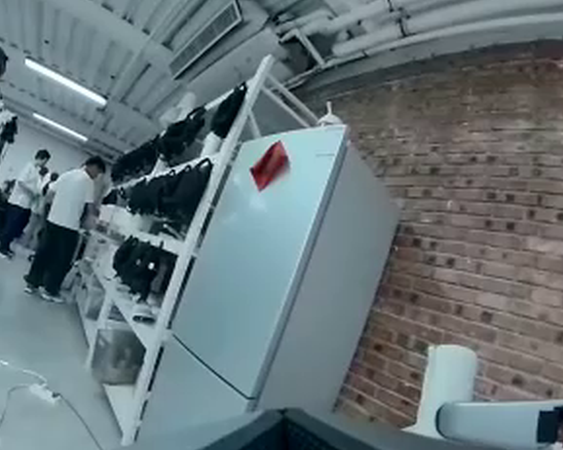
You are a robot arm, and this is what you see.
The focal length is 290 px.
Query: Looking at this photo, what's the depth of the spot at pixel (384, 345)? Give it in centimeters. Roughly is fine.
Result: I'd estimate 110 cm.
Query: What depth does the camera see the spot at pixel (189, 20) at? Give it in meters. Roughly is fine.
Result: Its depth is about 2.34 m.
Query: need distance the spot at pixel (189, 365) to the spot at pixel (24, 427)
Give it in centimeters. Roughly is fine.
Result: Roughly 89 cm in a straight line.
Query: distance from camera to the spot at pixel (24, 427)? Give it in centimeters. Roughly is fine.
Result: Depth: 82 cm.
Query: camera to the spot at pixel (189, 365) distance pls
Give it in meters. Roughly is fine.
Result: Roughly 0.91 m.
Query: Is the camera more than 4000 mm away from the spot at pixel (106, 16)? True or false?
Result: False.
